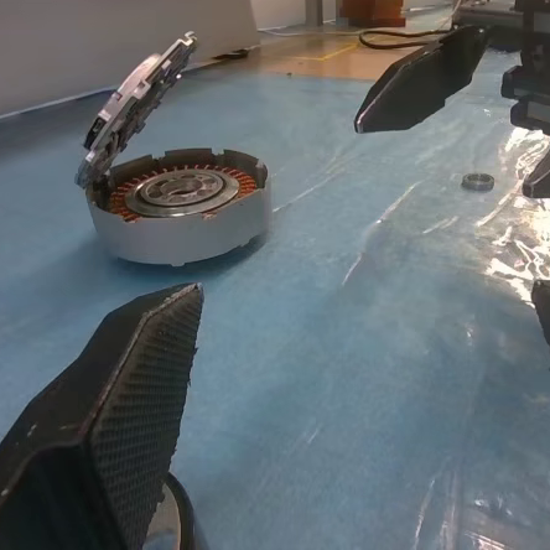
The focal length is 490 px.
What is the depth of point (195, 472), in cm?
14.6
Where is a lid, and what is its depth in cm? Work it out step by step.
Location: (140, 92)
Edge pixels: (75, 181), (180, 38)
Size in pixels = sqrt((180 - 75)^2 + (181 - 38)^2) = 177 px
Actual size: about 8.2 cm
Distance from the camera = focal length * actual size / size in pixels = 490 * 8.2 / 177 = 22.7 cm
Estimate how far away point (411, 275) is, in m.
0.23
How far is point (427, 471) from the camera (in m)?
0.14
